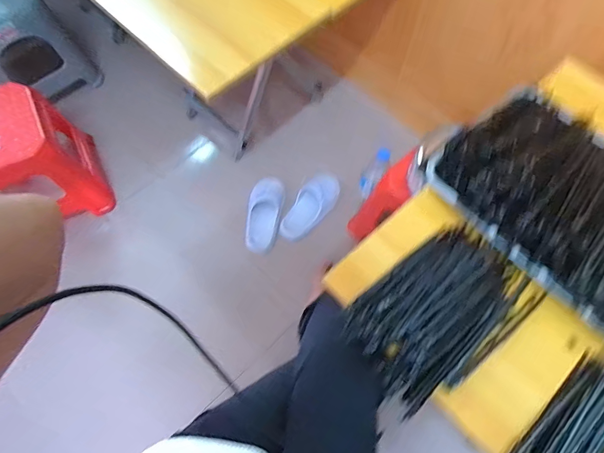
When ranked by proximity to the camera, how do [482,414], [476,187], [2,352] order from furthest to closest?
1. [482,414]
2. [476,187]
3. [2,352]

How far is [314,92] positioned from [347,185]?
1.097 ft

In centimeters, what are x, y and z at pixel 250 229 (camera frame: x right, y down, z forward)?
(-14.1, 0.9, 104.0)

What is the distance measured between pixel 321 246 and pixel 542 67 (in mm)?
664

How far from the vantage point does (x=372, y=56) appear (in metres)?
1.151

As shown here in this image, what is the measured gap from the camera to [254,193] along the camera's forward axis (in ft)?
3.539

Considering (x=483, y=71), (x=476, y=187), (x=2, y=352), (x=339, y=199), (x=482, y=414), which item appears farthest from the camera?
(x=339, y=199)

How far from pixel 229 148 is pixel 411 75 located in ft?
1.933

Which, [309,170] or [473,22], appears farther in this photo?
[309,170]

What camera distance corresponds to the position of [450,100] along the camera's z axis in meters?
1.045

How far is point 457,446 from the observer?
0.822 m

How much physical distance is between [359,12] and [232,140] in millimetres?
525

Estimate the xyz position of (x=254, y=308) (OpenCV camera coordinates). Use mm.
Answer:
(-131, 225, 1032)

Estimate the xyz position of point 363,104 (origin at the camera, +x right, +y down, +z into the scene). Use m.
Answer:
(0.188, -0.370, 1.140)

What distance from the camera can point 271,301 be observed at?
1047 millimetres

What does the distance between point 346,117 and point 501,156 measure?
2.332 ft

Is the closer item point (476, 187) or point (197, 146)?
point (476, 187)

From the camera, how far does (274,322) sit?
1.043 metres

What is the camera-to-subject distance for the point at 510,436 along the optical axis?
809mm

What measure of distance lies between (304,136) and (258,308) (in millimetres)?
547

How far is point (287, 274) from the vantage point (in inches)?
41.70

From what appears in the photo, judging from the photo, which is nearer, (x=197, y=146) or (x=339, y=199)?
(x=339, y=199)

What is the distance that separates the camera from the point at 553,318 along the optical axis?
2.570 feet
